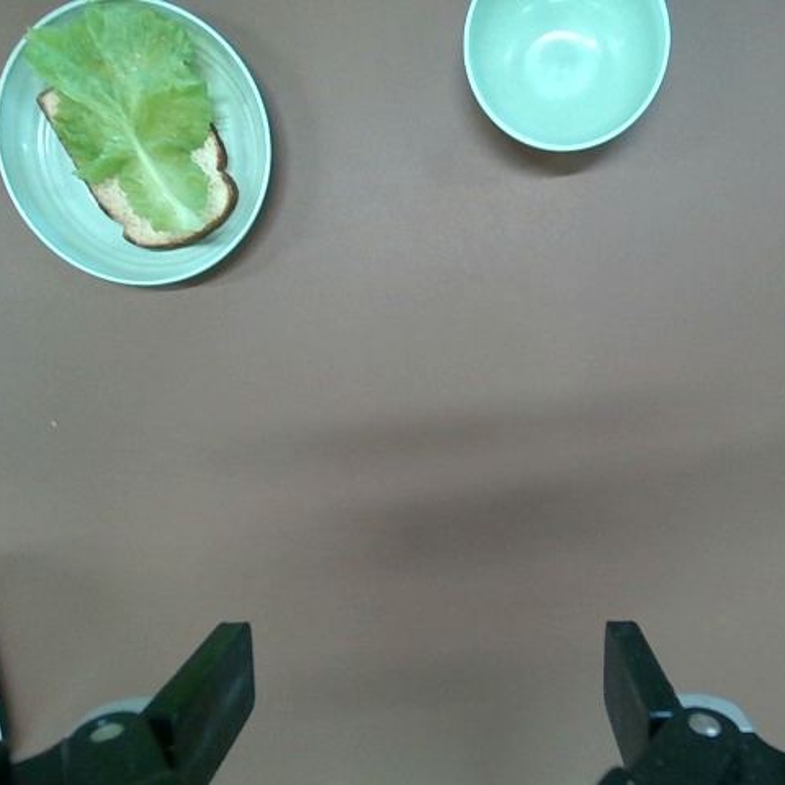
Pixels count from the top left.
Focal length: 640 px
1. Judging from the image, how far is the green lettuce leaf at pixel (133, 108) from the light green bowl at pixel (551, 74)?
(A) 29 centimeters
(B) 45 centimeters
(A) 29 centimeters
